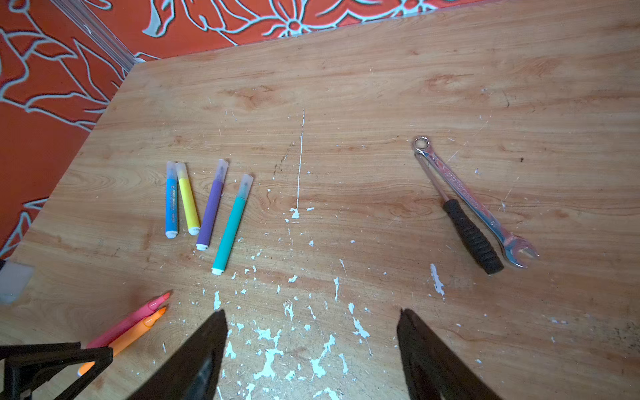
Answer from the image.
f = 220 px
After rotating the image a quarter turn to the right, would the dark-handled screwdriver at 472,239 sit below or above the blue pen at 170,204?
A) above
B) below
B)
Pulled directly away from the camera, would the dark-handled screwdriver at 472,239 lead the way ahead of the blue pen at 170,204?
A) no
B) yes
A)
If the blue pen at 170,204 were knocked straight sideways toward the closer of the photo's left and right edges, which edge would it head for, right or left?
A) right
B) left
B)
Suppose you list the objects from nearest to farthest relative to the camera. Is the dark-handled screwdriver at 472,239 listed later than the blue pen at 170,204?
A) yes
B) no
B)
